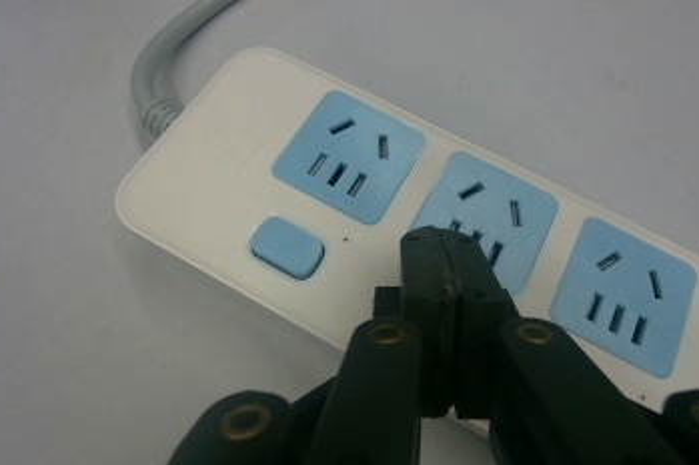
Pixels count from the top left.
Is the blank blue switch @ (287, 247) narrow enough to grasp if the fingers open to 30 millimetres?
yep
Imagine sliding the blank blue switch @ (287, 247) to where the power strip @ (281, 187) is: how far left/right, up/down and forward/back does it go, by the camera's axes?
3 millimetres left, 16 millimetres up, 7 millimetres forward
